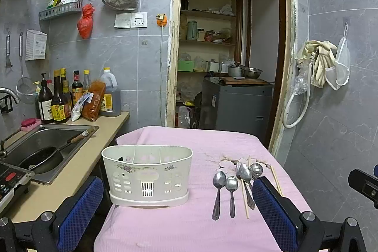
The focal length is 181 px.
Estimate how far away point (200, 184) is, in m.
0.467
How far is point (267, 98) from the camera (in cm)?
139.5
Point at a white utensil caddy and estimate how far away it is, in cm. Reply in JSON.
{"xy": [147, 174], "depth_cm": 34.3}
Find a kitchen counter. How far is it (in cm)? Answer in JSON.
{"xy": [69, 171], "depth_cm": 44.9}
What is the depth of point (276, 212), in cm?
7.6
